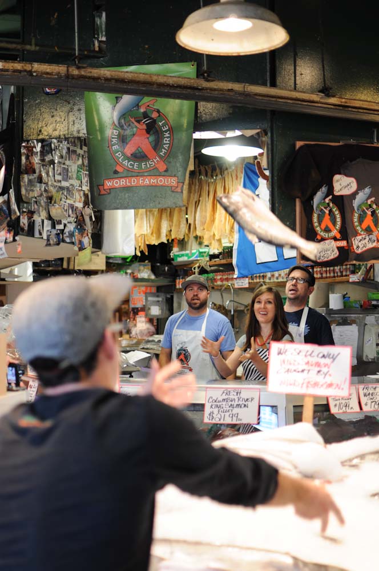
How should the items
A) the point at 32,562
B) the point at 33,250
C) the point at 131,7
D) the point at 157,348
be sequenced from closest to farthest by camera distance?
the point at 32,562, the point at 131,7, the point at 33,250, the point at 157,348

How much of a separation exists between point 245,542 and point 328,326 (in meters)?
3.07

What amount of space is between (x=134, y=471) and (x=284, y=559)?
0.76 metres

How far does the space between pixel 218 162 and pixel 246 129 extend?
5.83ft

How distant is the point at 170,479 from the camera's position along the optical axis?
1.29m

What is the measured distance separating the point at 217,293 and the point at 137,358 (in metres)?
4.96

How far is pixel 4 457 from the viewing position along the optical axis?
1.29 meters

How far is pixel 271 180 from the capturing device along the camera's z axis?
4.78m

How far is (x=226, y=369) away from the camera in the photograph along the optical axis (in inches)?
181

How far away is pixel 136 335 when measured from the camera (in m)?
8.78

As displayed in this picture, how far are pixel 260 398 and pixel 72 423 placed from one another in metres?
1.96

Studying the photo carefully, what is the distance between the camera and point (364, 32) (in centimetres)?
509

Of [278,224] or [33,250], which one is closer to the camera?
[278,224]

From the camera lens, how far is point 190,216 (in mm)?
6586

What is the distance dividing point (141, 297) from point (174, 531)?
8821 mm

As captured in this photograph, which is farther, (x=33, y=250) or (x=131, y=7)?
(x=33, y=250)

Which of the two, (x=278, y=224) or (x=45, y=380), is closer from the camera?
(x=45, y=380)

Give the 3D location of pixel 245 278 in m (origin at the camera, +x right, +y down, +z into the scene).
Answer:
(0.69, -0.08, 7.81)

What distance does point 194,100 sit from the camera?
4.05 m

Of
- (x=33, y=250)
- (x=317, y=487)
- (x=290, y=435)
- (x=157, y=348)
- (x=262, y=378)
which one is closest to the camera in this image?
(x=317, y=487)

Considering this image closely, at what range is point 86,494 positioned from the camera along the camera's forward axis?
1221 mm

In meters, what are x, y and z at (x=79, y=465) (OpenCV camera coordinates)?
(-0.21, 0.34, 1.22)

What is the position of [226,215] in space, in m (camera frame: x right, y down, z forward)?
(0.37, -0.70, 6.39)
